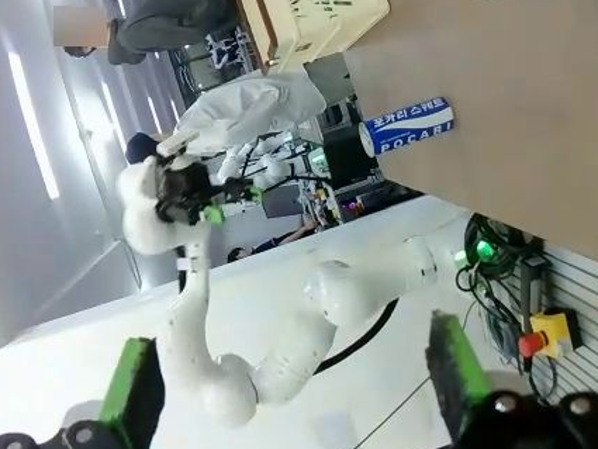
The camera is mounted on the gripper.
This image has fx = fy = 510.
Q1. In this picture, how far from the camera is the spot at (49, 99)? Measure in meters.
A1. 3.518

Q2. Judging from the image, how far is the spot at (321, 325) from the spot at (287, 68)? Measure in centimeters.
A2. 55.0

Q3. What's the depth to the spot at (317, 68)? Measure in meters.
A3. 2.034

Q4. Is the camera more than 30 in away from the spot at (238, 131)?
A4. Yep.

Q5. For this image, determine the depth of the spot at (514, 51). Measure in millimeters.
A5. 472

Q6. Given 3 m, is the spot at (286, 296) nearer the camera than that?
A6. Yep.

